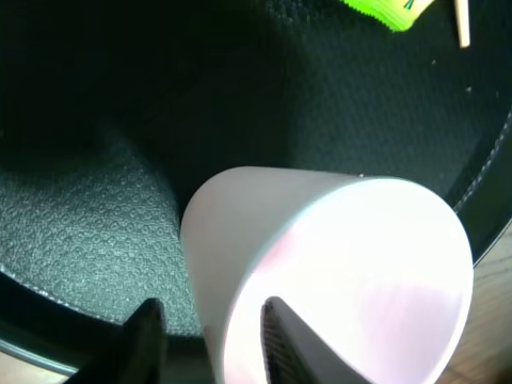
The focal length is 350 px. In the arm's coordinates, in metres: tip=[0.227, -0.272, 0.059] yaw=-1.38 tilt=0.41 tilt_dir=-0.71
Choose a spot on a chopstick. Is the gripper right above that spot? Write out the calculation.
Chopstick: pixel (463, 32)
Going straight down, the gripper lands at: (165, 240)
Error right in the image: about 0.153 m
Error up in the image: about 0.099 m
Image right, in the arm's axes = (cos(yaw), sin(yaw)) = (cos(-1.38), sin(-1.38)) = (0.190, -0.982)
Image up, in the arm's axes = (-sin(yaw), cos(yaw)) = (0.982, 0.190)
Move = error right * image right + error up * image up = 0.153 * (0.190, -0.982) + 0.099 * (0.982, 0.190) = (0.126, -0.131) m
Goal = tip + move = (0.227, -0.272) + (0.126, -0.131) = (0.353, -0.403) m
Distance to move = sqrt(0.126^2 + (-0.131)^2) = 0.182 m
Lined up (within 0.02 m)? 0.182 >= 0.02, so no
